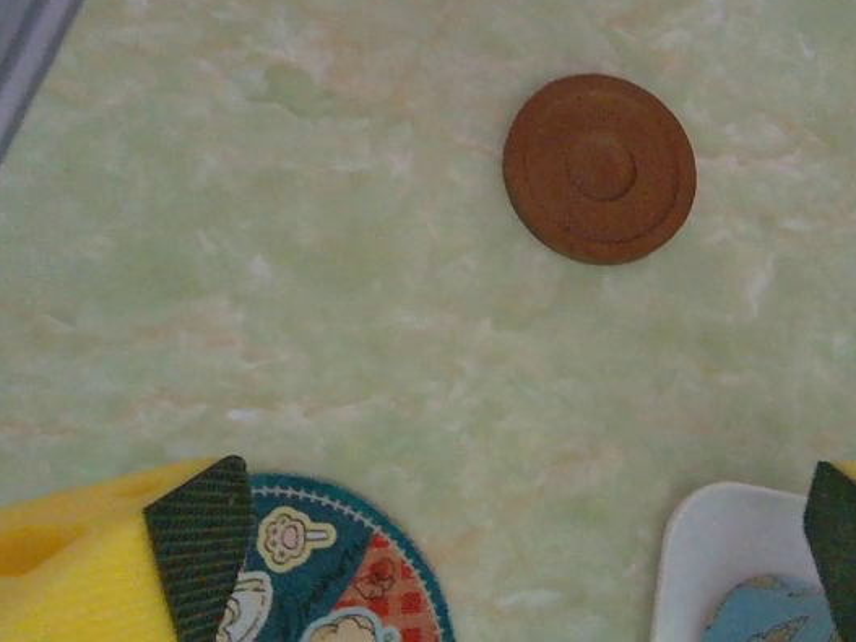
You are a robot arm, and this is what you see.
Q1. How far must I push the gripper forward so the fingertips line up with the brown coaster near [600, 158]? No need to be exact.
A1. 27 centimetres

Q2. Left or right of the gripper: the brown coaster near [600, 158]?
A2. Right

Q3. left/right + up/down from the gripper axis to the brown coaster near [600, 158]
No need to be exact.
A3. Right by 4 centimetres, down by 6 centimetres

